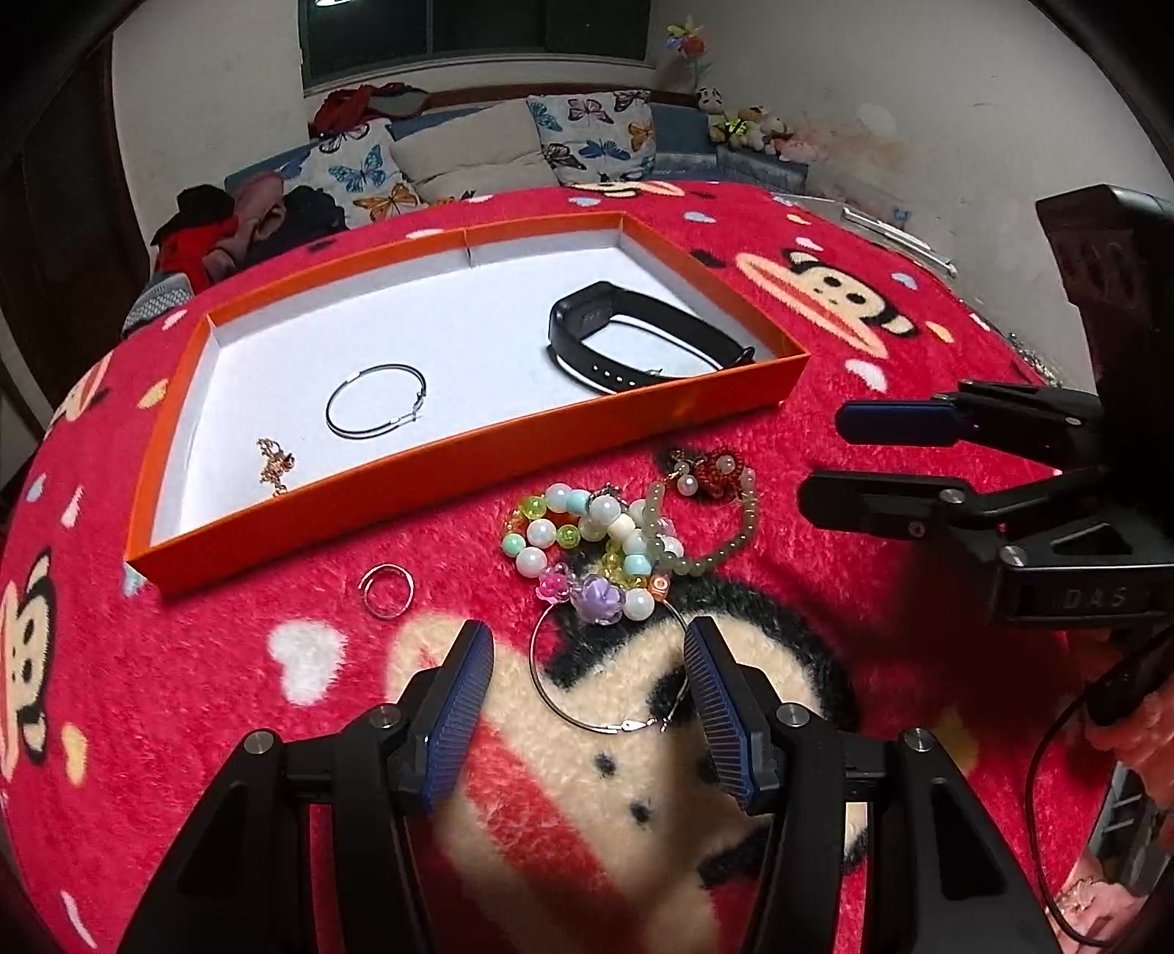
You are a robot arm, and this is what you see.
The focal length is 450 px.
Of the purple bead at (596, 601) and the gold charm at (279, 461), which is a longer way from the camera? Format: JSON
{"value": "gold charm"}
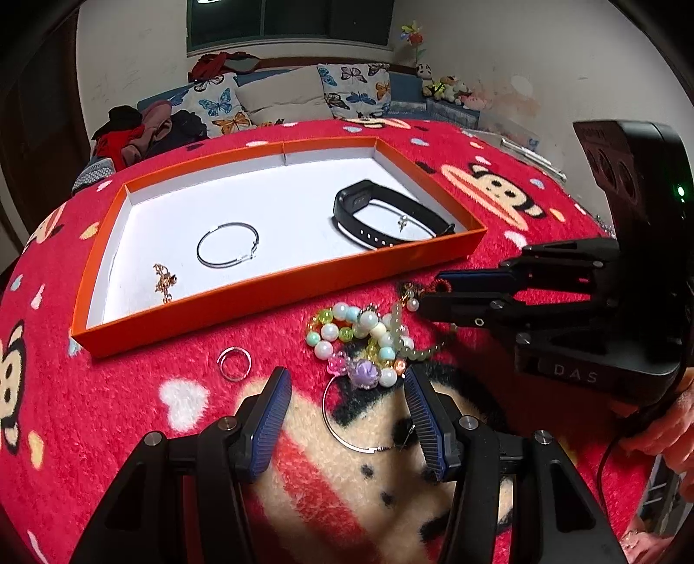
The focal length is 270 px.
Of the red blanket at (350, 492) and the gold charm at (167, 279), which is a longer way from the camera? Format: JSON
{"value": "gold charm"}
